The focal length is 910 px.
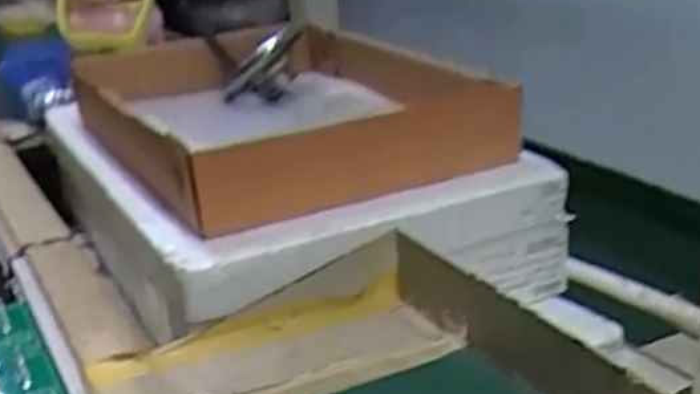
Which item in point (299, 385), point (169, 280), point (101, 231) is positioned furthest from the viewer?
point (101, 231)

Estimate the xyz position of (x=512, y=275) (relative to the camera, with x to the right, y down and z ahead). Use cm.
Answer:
(11.3, 5.5, 63.0)

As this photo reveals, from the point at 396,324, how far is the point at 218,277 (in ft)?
0.356

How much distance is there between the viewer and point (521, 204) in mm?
612

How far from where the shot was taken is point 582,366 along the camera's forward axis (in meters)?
0.412

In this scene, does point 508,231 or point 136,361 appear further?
point 508,231

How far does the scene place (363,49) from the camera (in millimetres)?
830

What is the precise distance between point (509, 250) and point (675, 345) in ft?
0.591

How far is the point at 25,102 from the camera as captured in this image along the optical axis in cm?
109.0

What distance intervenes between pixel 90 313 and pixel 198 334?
8.7 cm

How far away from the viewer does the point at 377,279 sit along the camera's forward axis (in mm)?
550

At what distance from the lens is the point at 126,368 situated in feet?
1.608

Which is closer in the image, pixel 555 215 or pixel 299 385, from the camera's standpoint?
pixel 299 385

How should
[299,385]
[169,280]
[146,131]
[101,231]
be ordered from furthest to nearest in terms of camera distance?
[101,231]
[146,131]
[169,280]
[299,385]

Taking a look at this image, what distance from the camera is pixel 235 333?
525 millimetres

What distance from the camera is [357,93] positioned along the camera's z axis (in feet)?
2.707

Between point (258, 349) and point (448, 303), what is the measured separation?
112mm

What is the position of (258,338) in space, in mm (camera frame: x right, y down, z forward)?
(-54, 83, 527)

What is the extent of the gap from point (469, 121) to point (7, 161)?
0.560 meters

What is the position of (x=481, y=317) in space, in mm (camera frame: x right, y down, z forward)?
(71, 65, 486)

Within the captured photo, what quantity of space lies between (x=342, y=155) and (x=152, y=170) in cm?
16.0

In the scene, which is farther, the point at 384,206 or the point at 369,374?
the point at 384,206

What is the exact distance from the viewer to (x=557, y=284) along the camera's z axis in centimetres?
66.1
